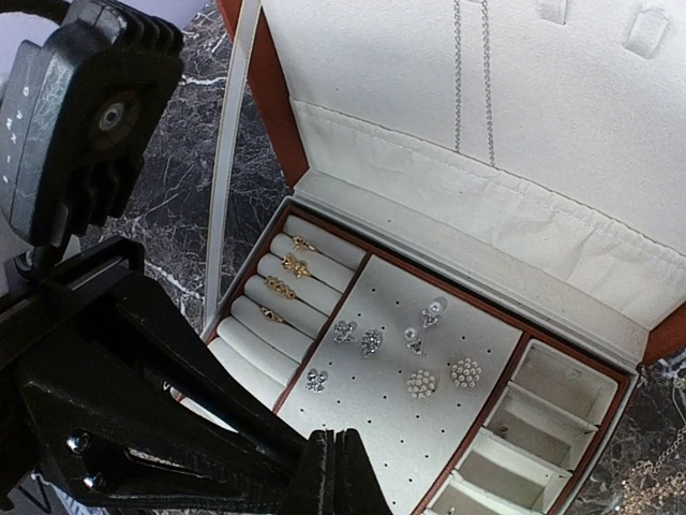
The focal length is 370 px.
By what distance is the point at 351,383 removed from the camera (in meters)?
0.175

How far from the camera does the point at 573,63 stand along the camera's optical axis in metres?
0.082

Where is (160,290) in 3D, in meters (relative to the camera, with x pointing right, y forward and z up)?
(-0.055, 0.109, -0.010)

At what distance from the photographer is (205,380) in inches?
3.64

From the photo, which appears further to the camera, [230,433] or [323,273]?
[323,273]

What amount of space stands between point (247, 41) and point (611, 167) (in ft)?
0.515

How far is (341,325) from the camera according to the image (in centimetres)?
18.5

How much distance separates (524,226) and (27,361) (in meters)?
0.182

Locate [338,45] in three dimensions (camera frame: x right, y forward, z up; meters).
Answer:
(0.002, 0.136, 0.089)

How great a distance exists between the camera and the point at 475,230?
17.2 cm

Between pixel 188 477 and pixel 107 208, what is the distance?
79 millimetres

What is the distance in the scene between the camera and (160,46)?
0.200ft

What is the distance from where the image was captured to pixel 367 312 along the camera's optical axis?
0.184 metres

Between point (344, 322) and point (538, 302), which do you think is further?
point (344, 322)

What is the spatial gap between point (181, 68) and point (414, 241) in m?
0.144

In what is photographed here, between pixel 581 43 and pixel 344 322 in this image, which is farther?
pixel 344 322

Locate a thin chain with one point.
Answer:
[458, 75]

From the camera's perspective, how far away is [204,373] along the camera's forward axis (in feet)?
0.306
